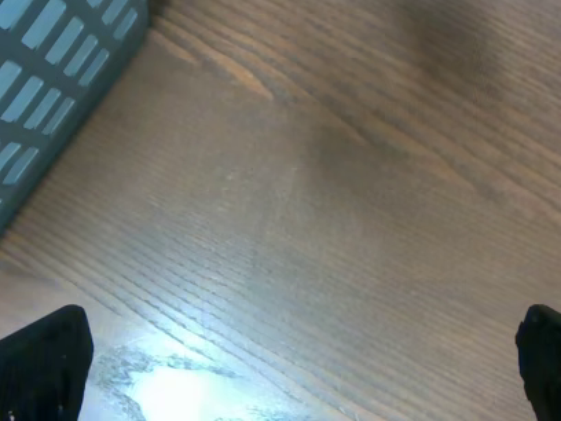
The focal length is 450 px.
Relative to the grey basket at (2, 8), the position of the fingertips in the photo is lower.
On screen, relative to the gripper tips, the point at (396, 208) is higher.
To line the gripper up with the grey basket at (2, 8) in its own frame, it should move 11.9cm to the left and 5.4cm up.
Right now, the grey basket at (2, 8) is 17.5cm from the gripper tips.
